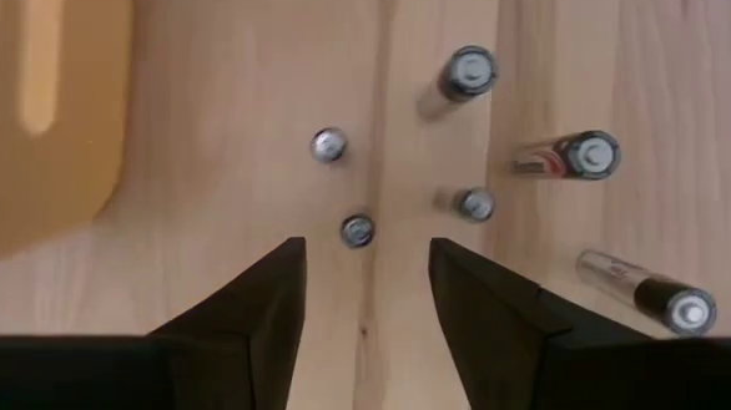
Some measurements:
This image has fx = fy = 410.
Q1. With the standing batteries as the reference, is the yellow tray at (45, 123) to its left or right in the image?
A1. left

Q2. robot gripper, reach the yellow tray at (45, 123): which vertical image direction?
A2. up

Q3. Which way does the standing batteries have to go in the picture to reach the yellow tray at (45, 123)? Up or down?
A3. up

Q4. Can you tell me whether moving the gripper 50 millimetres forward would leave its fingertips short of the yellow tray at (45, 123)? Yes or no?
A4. no

